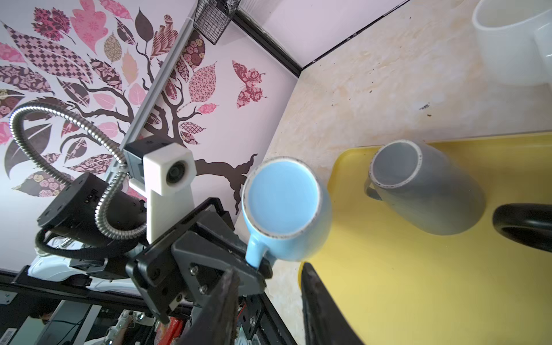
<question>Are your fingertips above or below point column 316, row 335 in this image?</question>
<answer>Above</answer>
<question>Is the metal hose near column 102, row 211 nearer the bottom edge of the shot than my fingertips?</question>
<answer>No</answer>
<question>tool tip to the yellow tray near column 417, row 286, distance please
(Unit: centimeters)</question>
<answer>22.9</answer>
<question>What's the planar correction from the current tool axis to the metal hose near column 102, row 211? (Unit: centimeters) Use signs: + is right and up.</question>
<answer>[-15.1, -2.4]</answer>
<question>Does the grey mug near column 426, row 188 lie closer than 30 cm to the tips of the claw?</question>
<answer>Yes</answer>
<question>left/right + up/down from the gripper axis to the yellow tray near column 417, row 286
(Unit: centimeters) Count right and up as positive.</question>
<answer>[17.1, -12.9]</answer>
